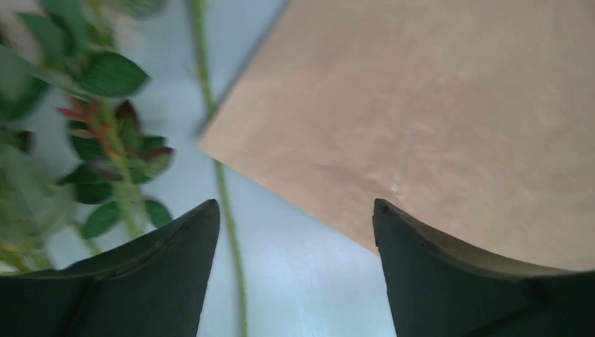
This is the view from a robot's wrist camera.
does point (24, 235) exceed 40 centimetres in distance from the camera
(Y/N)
N

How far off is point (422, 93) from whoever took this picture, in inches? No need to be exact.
10 inches

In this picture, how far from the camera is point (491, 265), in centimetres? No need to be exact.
7 centimetres

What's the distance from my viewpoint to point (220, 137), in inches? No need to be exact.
9 inches

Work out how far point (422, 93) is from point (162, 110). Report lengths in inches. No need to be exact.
8 inches

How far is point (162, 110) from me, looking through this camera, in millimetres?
224 millimetres

